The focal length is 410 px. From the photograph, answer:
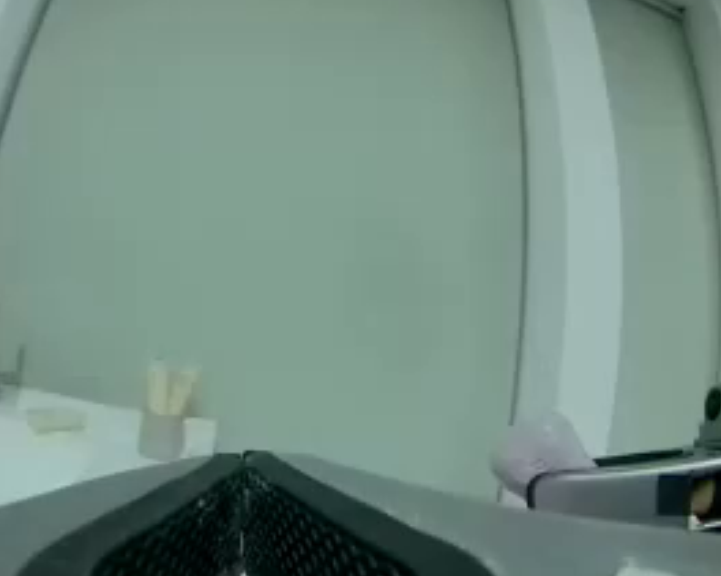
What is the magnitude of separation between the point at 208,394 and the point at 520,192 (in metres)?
1.04

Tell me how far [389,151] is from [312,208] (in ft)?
0.91

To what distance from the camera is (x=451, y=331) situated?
1146 millimetres

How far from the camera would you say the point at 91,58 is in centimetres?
92.0

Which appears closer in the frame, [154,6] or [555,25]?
[154,6]

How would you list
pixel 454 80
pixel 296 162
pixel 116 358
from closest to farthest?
pixel 116 358 → pixel 296 162 → pixel 454 80

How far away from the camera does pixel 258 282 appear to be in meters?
1.01

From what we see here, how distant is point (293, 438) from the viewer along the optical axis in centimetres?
101.9

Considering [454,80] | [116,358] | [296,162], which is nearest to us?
[116,358]

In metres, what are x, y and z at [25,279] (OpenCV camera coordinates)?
(-0.864, -0.001, 0.850)

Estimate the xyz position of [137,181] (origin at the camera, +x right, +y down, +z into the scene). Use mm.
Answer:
(-574, -277, 943)

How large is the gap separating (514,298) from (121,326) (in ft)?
3.51

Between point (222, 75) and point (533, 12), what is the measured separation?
1021 millimetres

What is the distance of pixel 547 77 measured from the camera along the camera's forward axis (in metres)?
1.15

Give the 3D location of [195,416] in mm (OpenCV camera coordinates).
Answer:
(-396, 330, 955)

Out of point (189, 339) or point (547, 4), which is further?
point (547, 4)

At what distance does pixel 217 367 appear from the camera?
976 mm

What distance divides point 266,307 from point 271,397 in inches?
8.96

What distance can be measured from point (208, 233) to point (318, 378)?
0.46 m

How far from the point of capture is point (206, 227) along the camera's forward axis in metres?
0.98

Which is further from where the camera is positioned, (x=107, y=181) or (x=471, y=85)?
(x=471, y=85)

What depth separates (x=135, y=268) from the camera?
3.056 feet

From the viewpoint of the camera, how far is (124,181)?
3.060 ft
